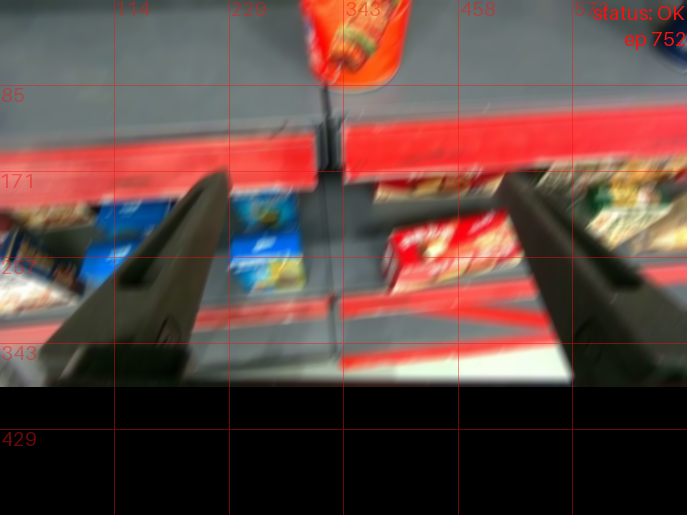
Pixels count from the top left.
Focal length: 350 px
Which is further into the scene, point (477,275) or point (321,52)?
point (477,275)
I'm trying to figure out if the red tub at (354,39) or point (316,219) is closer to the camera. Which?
red tub at (354,39)
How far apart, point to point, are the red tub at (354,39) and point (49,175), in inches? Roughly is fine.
9
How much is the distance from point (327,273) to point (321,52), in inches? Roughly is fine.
17
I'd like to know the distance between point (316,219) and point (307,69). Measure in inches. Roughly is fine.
17
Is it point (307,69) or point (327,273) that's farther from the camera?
point (327,273)
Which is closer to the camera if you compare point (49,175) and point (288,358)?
point (49,175)
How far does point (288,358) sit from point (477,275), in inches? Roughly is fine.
22
